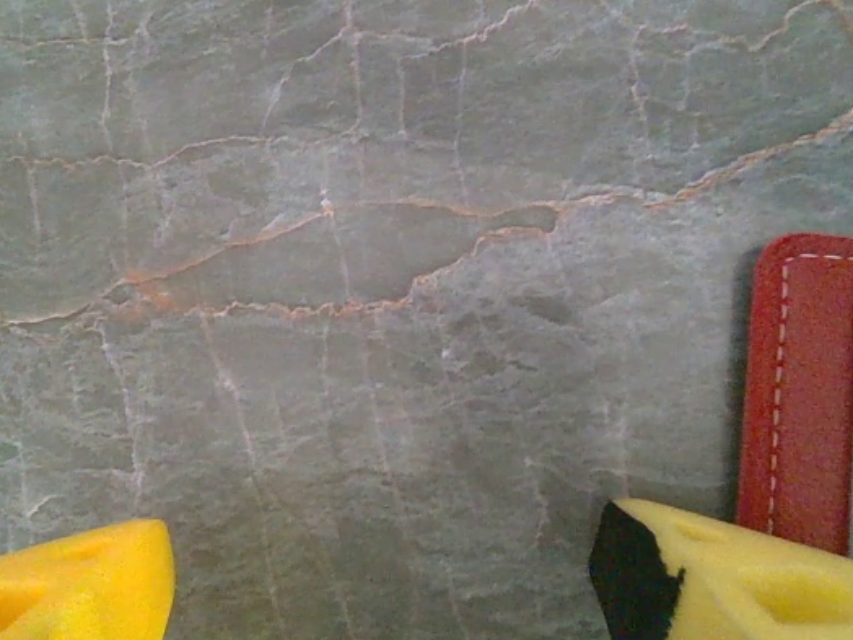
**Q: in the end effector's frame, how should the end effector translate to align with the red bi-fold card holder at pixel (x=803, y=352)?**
right: 60 mm and up: 25 mm

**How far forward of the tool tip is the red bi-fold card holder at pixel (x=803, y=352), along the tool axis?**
11 mm

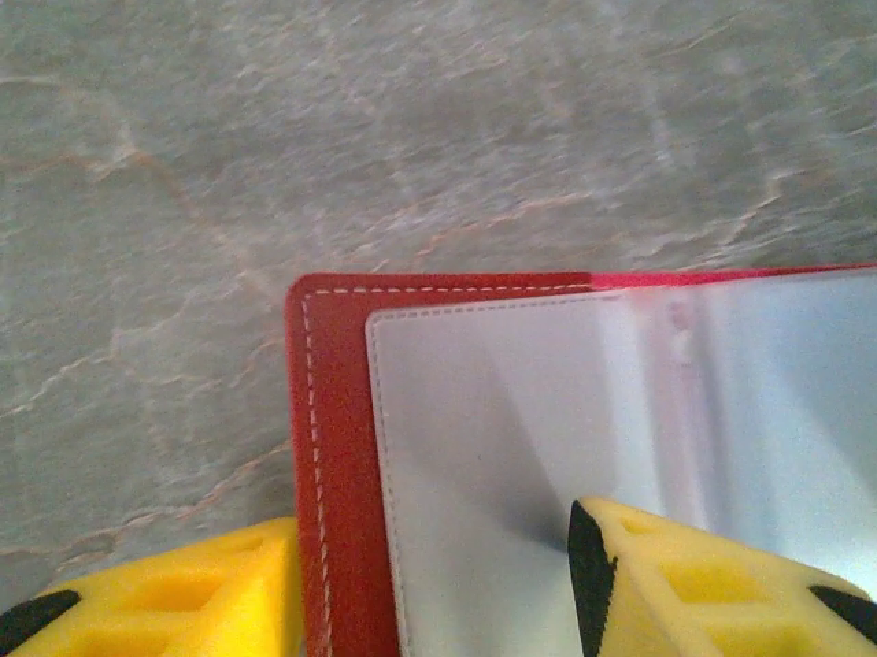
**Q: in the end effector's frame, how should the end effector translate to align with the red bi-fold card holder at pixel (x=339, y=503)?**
left: 17 mm and up: 5 mm

